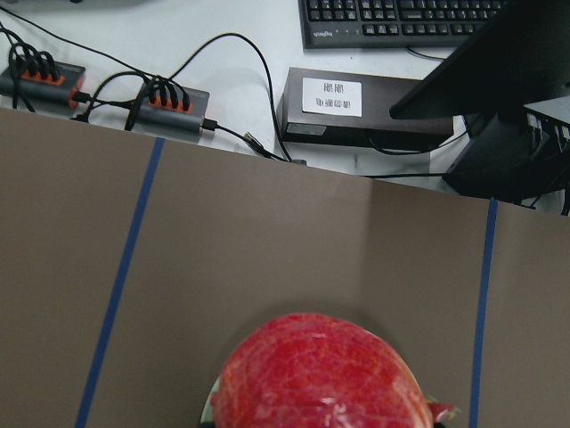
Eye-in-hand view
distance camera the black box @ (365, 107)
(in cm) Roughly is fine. 54 cm
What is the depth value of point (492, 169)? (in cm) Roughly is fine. 58 cm
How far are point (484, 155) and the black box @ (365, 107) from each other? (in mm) 191 mm
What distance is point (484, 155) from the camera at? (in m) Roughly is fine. 0.58 m
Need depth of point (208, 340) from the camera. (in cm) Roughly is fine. 43 cm
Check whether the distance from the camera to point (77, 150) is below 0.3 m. no
